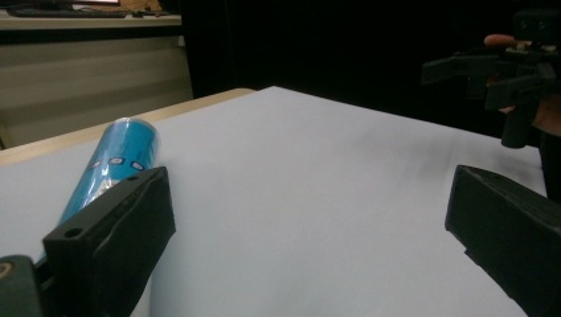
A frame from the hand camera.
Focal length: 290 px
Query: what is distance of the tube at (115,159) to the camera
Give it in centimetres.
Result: 23.4 centimeters.
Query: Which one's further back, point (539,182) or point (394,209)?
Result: Point (539,182).
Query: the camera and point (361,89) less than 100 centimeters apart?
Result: Yes.
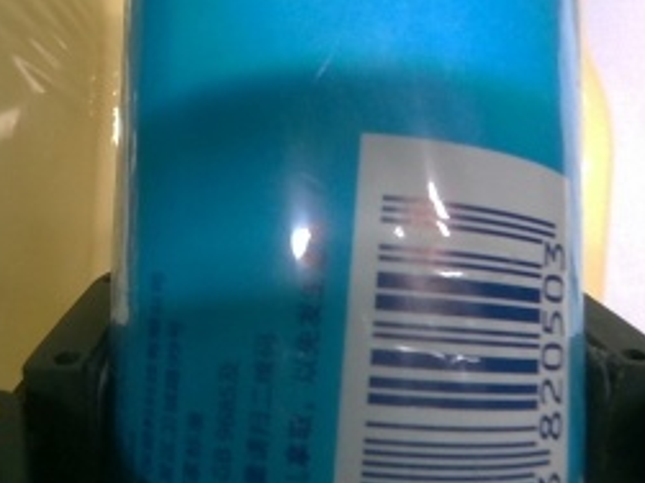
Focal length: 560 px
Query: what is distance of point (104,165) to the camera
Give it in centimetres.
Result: 26.0 centimeters.
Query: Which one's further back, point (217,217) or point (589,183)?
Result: Point (589,183).
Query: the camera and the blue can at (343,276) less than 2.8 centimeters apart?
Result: No.
